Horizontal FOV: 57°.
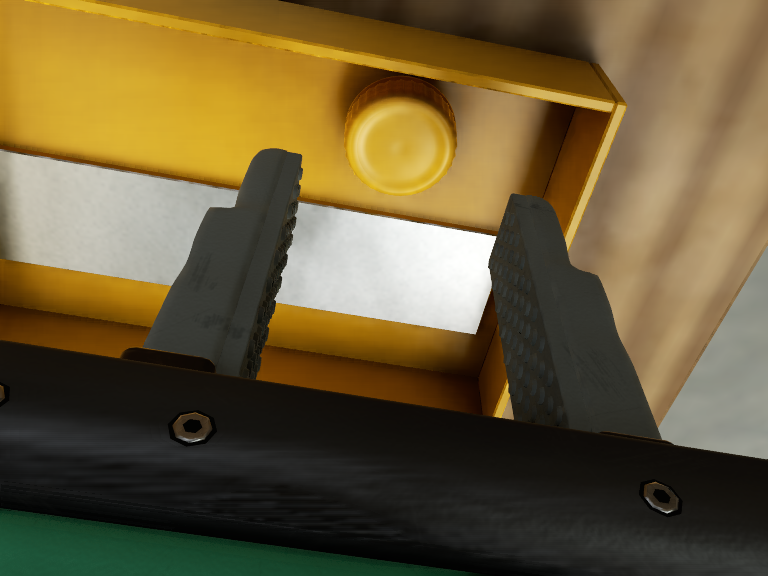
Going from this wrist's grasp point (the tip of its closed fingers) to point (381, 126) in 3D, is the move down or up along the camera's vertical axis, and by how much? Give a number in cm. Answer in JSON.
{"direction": "up", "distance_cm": 2.5}

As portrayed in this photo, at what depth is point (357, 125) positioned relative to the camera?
186mm

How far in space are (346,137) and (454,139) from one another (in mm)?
29

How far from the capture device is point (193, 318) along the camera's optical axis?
0.340 ft

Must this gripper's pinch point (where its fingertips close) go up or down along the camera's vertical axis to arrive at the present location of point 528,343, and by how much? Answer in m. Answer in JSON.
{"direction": "down", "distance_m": 0.028}

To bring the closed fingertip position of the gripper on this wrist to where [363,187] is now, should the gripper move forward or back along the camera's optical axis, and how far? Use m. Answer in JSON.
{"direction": "forward", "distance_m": 0.048}

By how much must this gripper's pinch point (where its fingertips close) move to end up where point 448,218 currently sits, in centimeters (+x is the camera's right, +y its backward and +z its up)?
(1.6, -5.3, 0.3)

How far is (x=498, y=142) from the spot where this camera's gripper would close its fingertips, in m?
0.05

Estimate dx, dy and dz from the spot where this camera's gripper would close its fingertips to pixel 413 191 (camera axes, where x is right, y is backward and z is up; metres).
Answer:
(0.005, -0.034, 0.009)

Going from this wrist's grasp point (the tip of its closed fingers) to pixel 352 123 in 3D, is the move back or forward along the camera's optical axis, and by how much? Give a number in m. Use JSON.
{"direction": "forward", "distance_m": 0.023}

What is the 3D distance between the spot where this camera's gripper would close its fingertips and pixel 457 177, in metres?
0.05

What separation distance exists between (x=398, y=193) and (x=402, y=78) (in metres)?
0.03

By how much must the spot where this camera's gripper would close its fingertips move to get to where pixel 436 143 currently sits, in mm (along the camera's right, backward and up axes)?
(11, -25, 21)

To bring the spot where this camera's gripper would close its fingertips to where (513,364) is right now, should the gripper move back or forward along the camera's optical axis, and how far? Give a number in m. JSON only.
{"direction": "back", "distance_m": 0.031}

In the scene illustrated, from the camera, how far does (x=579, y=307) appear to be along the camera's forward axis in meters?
0.12

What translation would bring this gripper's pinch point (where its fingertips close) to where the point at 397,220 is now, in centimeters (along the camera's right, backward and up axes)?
(0.0, -5.1, 0.2)

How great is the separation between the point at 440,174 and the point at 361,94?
0.03 m

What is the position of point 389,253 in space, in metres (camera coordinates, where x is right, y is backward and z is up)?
(0.002, -0.222, 0.011)

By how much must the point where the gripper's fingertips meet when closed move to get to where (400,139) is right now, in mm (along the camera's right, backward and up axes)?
(1, -25, 22)

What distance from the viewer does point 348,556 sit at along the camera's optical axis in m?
0.07
